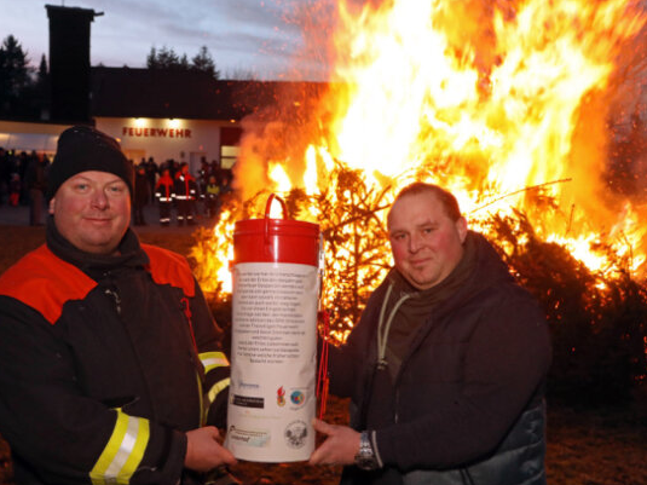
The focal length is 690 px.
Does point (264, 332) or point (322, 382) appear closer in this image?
point (264, 332)

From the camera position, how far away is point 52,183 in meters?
2.63

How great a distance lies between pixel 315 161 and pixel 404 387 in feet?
18.7

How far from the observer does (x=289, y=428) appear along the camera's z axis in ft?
7.97

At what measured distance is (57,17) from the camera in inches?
1840

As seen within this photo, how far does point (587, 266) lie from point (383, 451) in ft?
17.8

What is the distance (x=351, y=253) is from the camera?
6.42 m

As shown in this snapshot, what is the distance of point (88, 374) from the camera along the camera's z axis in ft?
7.84

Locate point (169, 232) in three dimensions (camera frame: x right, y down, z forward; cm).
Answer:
(-422, -27, 1889)

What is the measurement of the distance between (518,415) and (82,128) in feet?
6.47

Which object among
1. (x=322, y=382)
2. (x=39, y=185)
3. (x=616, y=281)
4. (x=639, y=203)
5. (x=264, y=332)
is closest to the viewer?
(x=264, y=332)

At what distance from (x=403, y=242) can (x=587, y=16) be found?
7449mm

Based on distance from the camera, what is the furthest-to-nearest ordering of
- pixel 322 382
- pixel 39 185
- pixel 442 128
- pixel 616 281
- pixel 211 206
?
pixel 211 206, pixel 39 185, pixel 442 128, pixel 616 281, pixel 322 382

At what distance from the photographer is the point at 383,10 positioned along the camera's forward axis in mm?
9009

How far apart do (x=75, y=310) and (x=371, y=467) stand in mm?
1195

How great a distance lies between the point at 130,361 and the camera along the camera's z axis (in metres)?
2.47

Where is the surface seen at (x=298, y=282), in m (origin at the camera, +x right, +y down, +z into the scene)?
(-0.09, 0.14, 2.47)

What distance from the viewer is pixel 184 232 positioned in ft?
62.6

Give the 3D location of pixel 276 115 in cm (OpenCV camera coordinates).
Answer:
(-133, -359, 1940)

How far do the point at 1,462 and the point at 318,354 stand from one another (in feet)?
12.2

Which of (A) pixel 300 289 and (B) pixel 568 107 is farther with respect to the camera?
(B) pixel 568 107

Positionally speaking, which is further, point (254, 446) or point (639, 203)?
point (639, 203)

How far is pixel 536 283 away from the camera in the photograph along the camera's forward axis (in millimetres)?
6740
